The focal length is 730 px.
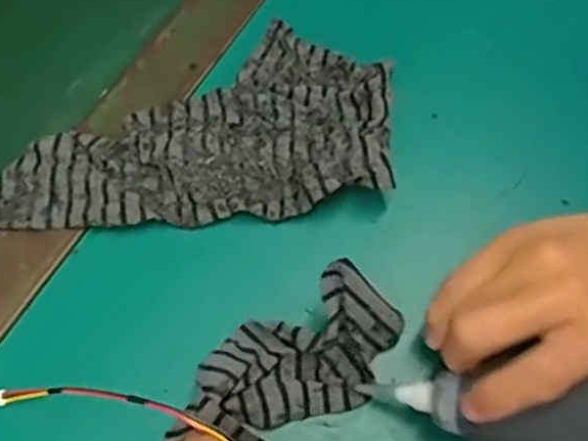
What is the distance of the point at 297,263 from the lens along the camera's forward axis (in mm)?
447

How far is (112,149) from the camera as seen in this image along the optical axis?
44.2cm

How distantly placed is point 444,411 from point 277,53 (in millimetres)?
250

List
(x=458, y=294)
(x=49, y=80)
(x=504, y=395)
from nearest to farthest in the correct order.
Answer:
(x=504, y=395) → (x=458, y=294) → (x=49, y=80)

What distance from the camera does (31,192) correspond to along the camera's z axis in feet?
1.425

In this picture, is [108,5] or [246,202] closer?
[246,202]

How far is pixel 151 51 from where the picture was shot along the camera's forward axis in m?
0.488

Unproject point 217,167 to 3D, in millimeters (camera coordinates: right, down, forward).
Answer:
(-46, -32, 435)

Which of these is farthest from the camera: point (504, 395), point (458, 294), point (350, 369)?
point (350, 369)

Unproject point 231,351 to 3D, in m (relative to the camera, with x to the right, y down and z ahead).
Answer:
(-0.033, 0.069, 0.385)

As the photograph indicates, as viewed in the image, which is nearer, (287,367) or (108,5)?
(287,367)

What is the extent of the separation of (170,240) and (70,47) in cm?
17.8

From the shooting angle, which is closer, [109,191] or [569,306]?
[569,306]

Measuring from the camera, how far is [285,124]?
1.444ft

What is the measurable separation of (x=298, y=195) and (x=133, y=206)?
0.097m

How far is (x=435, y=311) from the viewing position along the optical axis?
370 millimetres

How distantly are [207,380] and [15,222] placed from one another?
15.5 cm

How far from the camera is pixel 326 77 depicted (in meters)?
0.470

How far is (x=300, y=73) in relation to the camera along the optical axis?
46.8 cm

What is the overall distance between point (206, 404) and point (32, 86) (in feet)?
0.873

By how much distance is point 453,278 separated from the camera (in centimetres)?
36.2

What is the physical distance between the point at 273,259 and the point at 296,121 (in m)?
0.085

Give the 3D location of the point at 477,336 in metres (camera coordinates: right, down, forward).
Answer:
(0.082, 0.052, 0.325)
